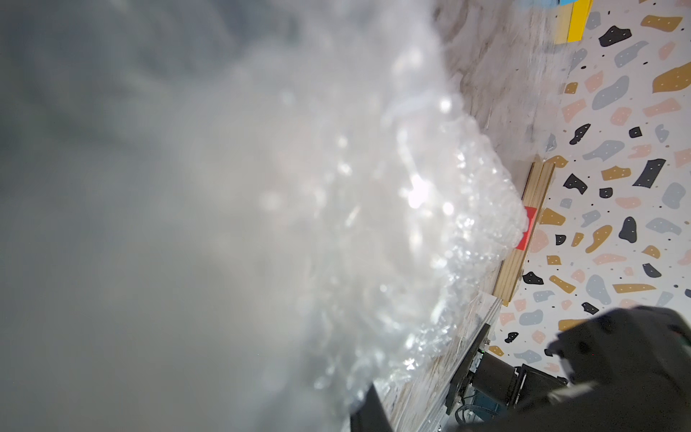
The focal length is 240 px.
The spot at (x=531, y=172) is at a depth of 41 centimeters.
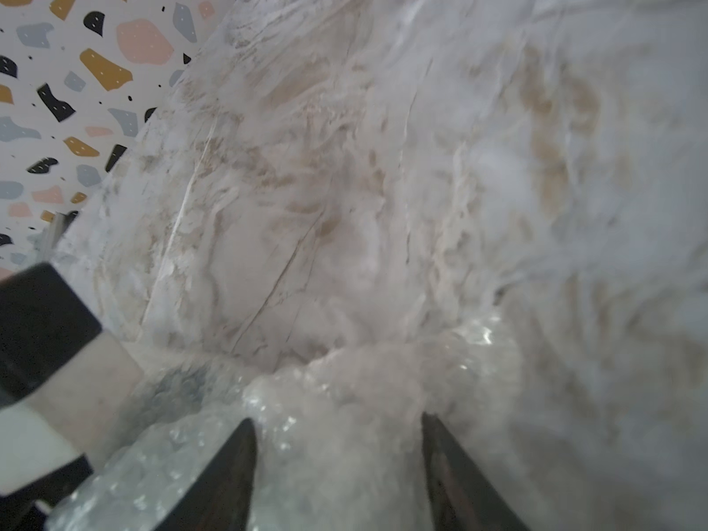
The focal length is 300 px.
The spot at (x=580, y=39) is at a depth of 12 centimeters.
